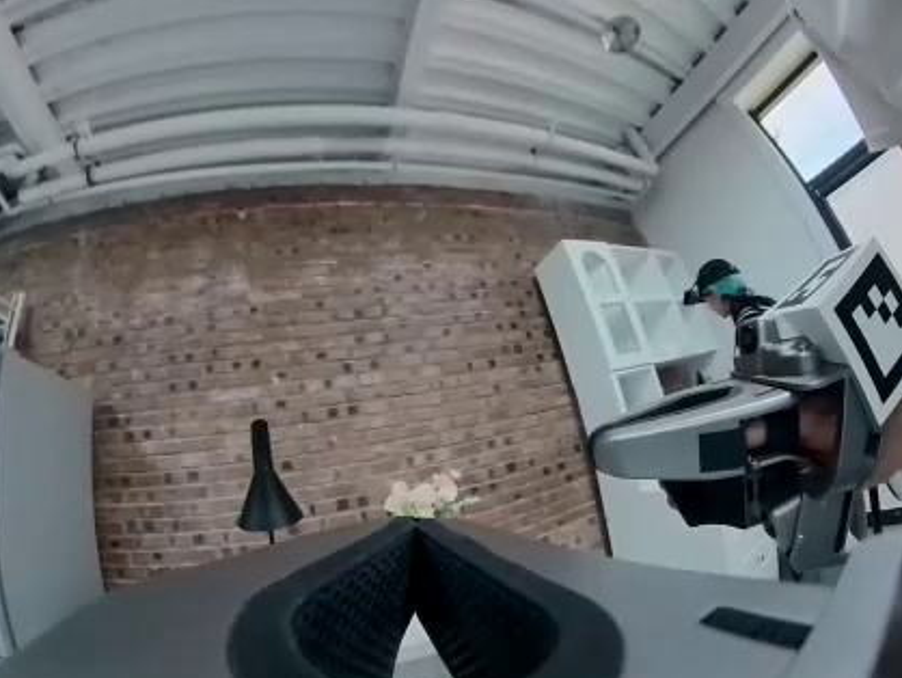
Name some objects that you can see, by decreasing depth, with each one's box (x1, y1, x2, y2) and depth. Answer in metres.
white shelf cabinet: [537, 242, 777, 579]; 1.347 m
white flower: [408, 484, 438, 518]; 0.699 m
black lamp: [237, 419, 302, 542]; 0.616 m

